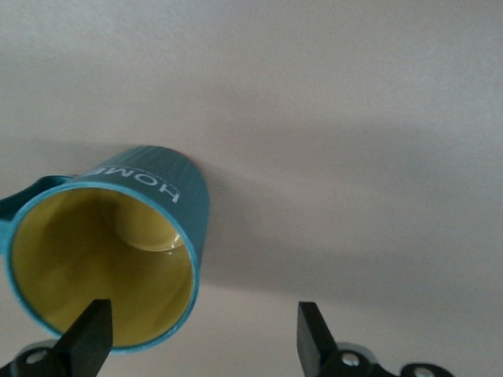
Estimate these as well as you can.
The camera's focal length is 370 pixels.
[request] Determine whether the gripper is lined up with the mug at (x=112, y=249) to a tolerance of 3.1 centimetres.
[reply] No.
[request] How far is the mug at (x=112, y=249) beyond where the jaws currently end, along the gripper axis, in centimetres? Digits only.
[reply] 7.3
